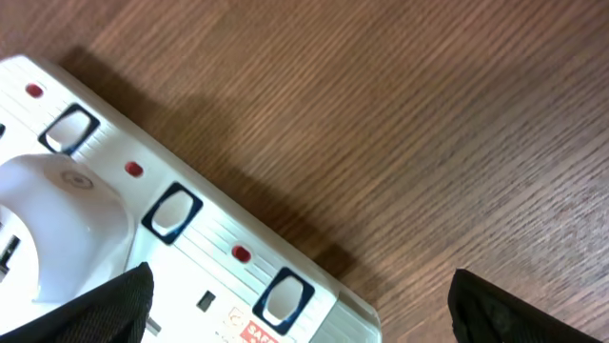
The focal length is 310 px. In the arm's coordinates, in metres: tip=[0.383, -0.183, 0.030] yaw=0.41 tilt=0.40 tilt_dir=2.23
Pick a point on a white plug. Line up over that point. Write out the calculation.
White plug: at (57, 219)
Where the gripper would land: (310, 249)
Gap right in the picture ~ -0.070 m
Gap up in the picture ~ 0.020 m
Picture right, in the arm's axes = (cos(yaw), sin(yaw)) = (cos(0.41), sin(0.41)) = (0.917, 0.399)
Picture up, in the arm's axes = (-sin(yaw), cos(yaw)) = (-0.399, 0.917)
Move = gap right * picture right + gap up * picture up = -0.070 * (0.917, 0.399) + 0.020 * (-0.399, 0.917) = (-0.072, -0.010) m
Goal = tip + move = (0.383, -0.183) + (-0.072, -0.010) = (0.311, -0.193) m
Distance to move = sqrt((-0.072)**2 + (-0.010)**2) = 0.073 m
Already lined up (within 0.02 m)? 0.073 >= 0.02, so no
